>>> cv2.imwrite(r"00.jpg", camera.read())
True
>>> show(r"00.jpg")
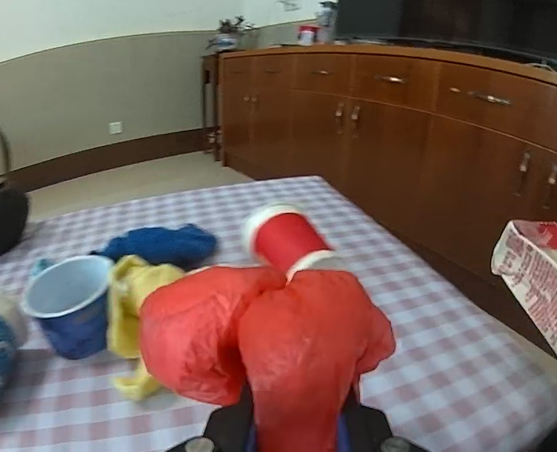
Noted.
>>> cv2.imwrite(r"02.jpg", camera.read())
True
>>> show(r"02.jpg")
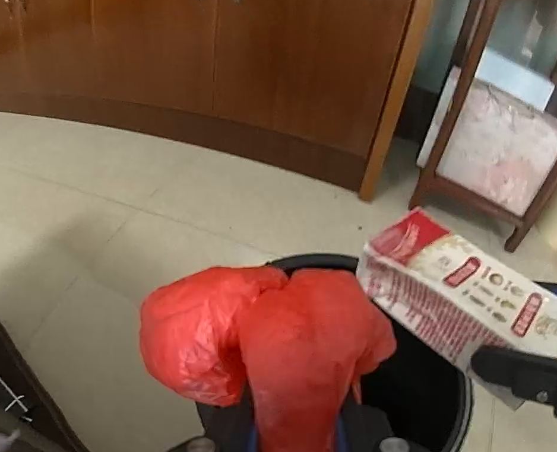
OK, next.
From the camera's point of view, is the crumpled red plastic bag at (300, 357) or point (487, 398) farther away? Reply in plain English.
Farther: point (487, 398)
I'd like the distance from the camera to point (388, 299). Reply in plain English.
The camera is 0.17 m from point (388, 299).
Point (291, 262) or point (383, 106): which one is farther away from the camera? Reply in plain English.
Point (383, 106) is further away.
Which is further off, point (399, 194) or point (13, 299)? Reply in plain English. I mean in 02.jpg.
The farther one is point (399, 194).
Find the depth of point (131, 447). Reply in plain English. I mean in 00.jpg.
Point (131, 447) sits about 0.17 m away.
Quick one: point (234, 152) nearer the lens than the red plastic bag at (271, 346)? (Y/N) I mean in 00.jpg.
N
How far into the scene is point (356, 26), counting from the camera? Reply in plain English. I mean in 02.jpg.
About 0.61 m.
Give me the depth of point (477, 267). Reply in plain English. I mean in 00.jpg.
1.00 m from the camera.
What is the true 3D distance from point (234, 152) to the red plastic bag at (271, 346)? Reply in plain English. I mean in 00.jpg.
Roughly 2.23 m in a straight line.
